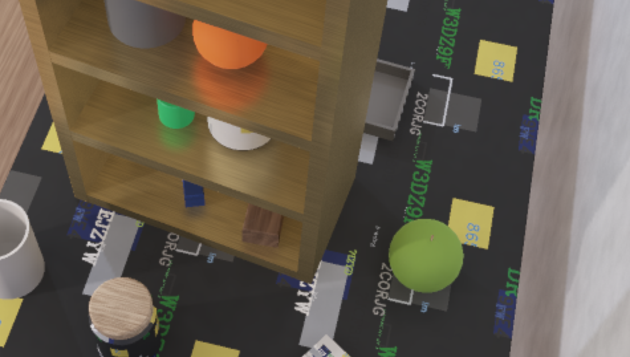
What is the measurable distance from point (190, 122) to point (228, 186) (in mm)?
87

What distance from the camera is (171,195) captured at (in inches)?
46.50

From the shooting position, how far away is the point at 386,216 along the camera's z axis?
120.5 centimetres

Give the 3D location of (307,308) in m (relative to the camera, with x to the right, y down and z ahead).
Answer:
(-0.009, 0.146, 1.139)

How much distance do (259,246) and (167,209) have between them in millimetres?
116

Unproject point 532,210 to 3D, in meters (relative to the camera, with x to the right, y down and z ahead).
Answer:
(0.335, 0.049, 1.571)

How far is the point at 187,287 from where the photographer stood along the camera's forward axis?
1.143 meters

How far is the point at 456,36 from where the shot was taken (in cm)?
135.1

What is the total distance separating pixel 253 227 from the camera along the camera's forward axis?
3.708 feet

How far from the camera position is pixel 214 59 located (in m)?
0.910

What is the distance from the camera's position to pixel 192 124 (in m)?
1.072

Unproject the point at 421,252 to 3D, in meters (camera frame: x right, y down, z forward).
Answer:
(0.115, 0.080, 1.101)

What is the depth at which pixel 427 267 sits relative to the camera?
110.0 centimetres

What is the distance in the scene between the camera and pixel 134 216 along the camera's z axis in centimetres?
117.7
